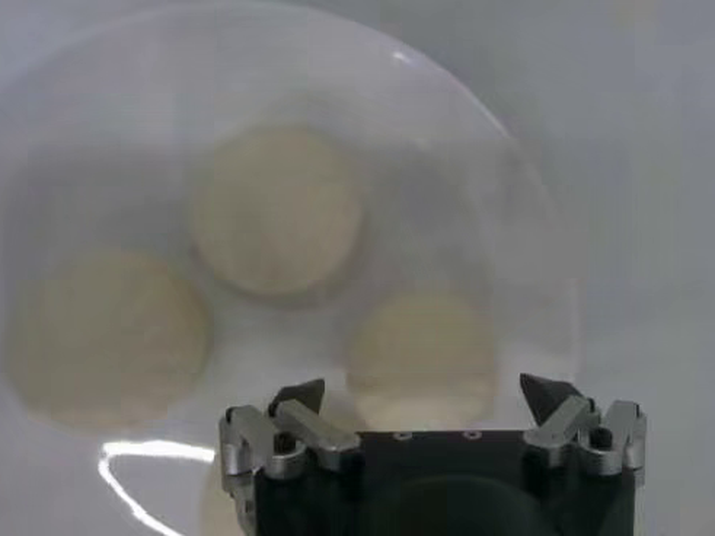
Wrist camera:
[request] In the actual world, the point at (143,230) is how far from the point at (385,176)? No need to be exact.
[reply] 12cm.
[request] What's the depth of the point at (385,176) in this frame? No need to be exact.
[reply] 25cm.
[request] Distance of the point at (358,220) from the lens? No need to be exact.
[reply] 25cm.
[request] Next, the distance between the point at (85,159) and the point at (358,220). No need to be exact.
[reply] 13cm.
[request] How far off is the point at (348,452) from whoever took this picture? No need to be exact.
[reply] 15cm.
